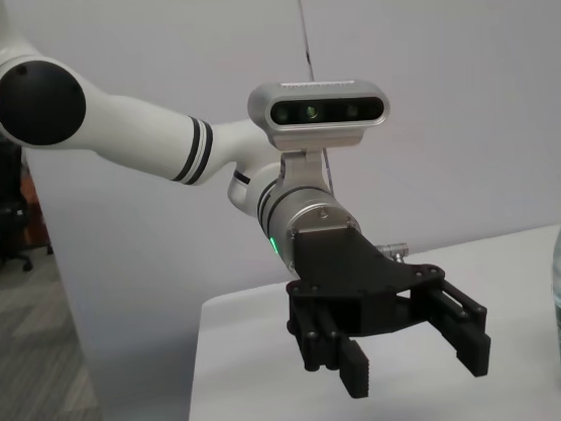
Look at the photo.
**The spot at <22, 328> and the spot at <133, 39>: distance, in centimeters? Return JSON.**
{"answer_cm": 251.6}

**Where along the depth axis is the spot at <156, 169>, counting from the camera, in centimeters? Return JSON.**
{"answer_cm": 52.2}

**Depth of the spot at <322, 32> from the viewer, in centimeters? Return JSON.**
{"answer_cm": 81.1}

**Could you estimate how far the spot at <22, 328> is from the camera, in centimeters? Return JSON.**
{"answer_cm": 296.0}

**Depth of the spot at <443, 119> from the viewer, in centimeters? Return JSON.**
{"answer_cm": 85.0}

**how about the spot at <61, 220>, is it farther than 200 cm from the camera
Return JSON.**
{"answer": false}

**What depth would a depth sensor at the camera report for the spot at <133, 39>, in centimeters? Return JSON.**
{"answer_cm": 79.9}

